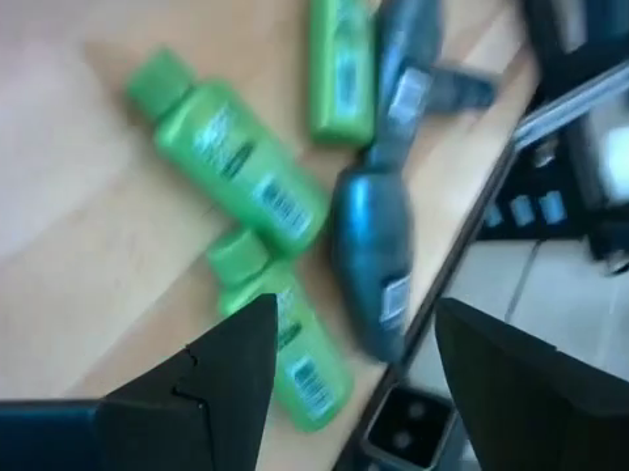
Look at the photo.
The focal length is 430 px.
Query: Check whether the width of the green PERT bottle at 212,138 is under 5 centimeters.
Result: Yes.
Query: I'm curious how long the green PERT bottle at 212,138 is. [cm] Just the number.
Result: 9.7
